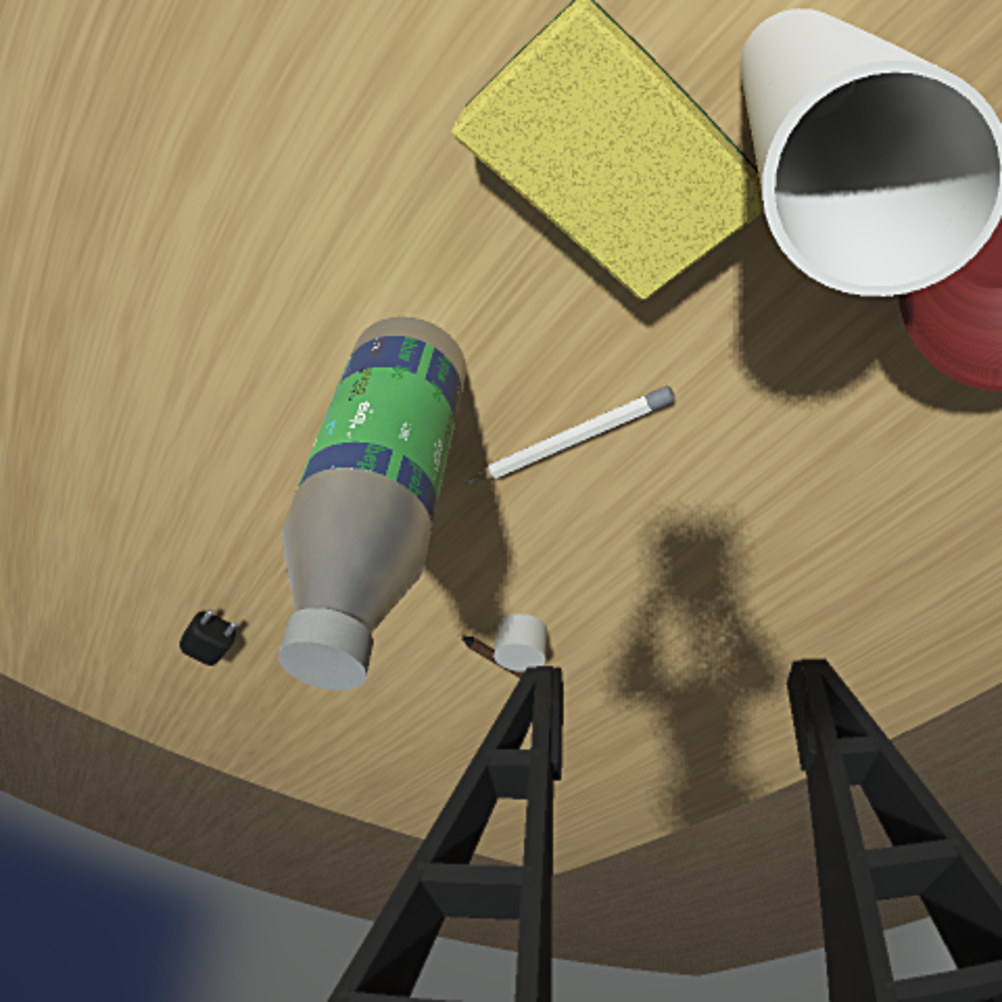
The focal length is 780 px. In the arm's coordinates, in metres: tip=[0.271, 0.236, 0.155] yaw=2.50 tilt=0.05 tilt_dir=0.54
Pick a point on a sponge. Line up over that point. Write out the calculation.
Sponge: pixel (612, 151)
Where the gripper would land: (642, 164)
Error right in the picture ≈ -0.011 m
Error up in the picture ≈ 0.006 m
Picture right, in the arm's axes = (cos(yaw), sin(yaw)) = (cos(2.50), sin(2.50)) = (-0.801, 0.598)
Picture up, in the arm's axes = (-sin(yaw), cos(yaw)) = (-0.598, -0.801)
Move = error right × picture right + error up × picture up = -0.011 × (-0.801, 0.598) + 0.006 × (-0.598, -0.801) = (0.005, -0.011) m
New position = tip + move = (0.271, 0.236) + (0.005, -0.011) = (0.276, 0.225) m
Length of the move = √(0.005² + (-0.011)²) = 0.012 m
Lined up to begin with (within 0.02 m)? 0.012 < 0.02, so yes
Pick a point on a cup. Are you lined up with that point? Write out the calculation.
Cup: pixel (869, 155)
Where the gripper would land: (642, 164)
Error right in the picture ≈ 0.074 m
Error up in the picture ≈ 0.013 m
Picture right, in the arm's axes = (cos(yaw), sin(yaw)) = (cos(2.50), sin(2.50)) = (-0.801, 0.598)
Picture up, in the arm's axes = (-sin(yaw), cos(yaw)) = (-0.598, -0.801)
Move = error right × picture right + error up × picture up = 0.074 × (-0.801, 0.598) + 0.013 × (-0.598, -0.801) = (-0.067, 0.034) m
New position = tip + move = (0.271, 0.236) + (-0.067, 0.034) = (0.204, 0.270) m
Length of the move = √((-0.067)² + 0.034²) = 0.075 m
Lined up (within 0.02 m)? 0.075 ≥ 0.02, so no
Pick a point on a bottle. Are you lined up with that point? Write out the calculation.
Bottle: pixel (368, 497)
Where the gripper would land: (642, 164)
Error right in the picture ≈ -0.094 m
Error up in the picture ≈ -0.081 m
Picture right, in the arm's axes = (cos(yaw), sin(yaw)) = (cos(2.50), sin(2.50)) = (-0.801, 0.598)
Picture up, in the arm's axes = (-sin(yaw), cos(yaw)) = (-0.598, -0.801)
Move = error right × picture right + error up × picture up = -0.094 × (-0.801, 0.598) + (-0.081) × (-0.598, -0.801) = (0.124, 0.009) m
New position = tip + move = (0.271, 0.236) + (0.124, 0.009) = (0.395, 0.245) m
Length of the move = √(0.124² + 0.009²) = 0.124 m
Lined up (within 0.02 m)? 0.124 ≥ 0.02, so no
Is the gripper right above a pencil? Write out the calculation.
Pencil: pixel (579, 433)
Where the gripper would land: (642, 164)
Error right in the picture ≈ -0.028 m
Error up in the picture ≈ -0.142 m
Picture right, in the arm's axes = (cos(yaw), sin(yaw)) = (cos(2.50), sin(2.50)) = (-0.801, 0.598)
Picture up, in the arm's axes = (-sin(yaw), cos(yaw)) = (-0.598, -0.801)
Move = error right × picture right + error up × picture up = -0.028 × (-0.801, 0.598) + (-0.142) × (-0.598, -0.801) = (0.107, 0.097) m
New position = tip + move = (0.271, 0.236) + (0.107, 0.097) = (0.378, 0.333) m
Length of the move = √(0.107² + 0.097²) = 0.144 m
Lined up (within 0.02 m)? 0.144 ≥ 0.02, so no
